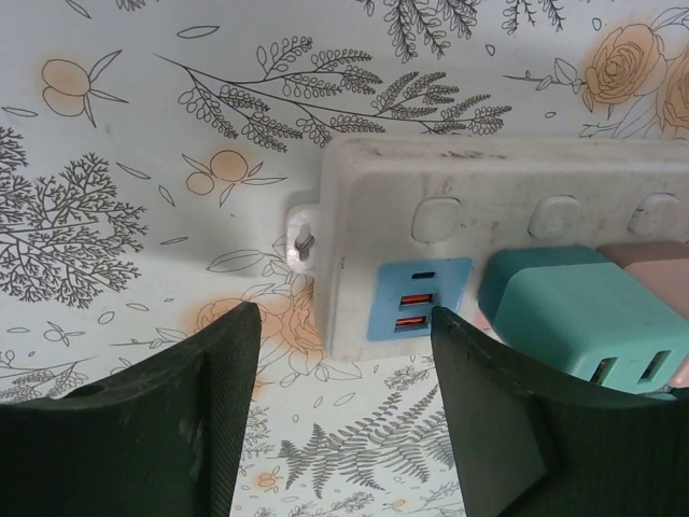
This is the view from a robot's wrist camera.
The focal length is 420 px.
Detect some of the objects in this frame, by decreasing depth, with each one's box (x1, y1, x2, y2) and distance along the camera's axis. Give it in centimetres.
1. white plastic power strip: [286, 136, 689, 361], 12.0 cm
2. teal plug: [479, 247, 689, 394], 11.4 cm

